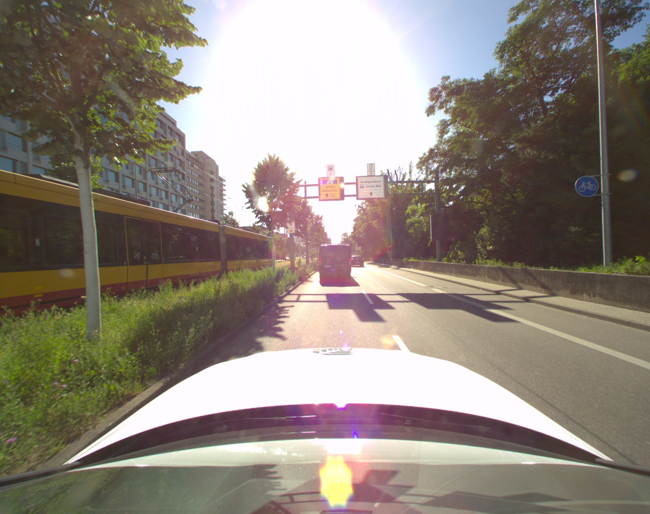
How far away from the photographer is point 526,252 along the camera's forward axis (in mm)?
11323

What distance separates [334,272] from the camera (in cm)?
1456

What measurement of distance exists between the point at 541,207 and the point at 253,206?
521 inches

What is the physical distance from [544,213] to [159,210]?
15524mm

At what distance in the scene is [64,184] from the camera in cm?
681

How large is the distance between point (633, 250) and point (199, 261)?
15824mm

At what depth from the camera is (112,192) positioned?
7.84 metres

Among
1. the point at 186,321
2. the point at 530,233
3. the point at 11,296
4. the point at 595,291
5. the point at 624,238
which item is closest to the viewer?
the point at 186,321

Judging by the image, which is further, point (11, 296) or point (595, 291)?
point (595, 291)

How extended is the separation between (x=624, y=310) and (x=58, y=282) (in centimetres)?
1355

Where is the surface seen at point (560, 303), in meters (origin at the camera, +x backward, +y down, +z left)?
(-6.76, 1.31, -6.42)

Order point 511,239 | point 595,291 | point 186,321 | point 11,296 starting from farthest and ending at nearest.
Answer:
point 511,239, point 595,291, point 11,296, point 186,321

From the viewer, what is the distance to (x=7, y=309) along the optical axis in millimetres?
4989

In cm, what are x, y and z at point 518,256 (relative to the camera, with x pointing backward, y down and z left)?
(-1147, 6, -894)

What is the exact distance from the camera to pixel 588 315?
5.82m

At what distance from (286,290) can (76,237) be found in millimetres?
6467

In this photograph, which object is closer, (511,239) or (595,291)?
(595,291)

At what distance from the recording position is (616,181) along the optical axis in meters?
7.85

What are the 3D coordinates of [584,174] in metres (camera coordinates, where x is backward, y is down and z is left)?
(-8.32, -2.74, -8.72)

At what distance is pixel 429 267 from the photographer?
1873 cm

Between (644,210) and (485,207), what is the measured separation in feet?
35.6

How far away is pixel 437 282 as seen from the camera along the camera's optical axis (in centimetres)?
1245

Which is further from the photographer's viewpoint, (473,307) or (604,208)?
(604,208)
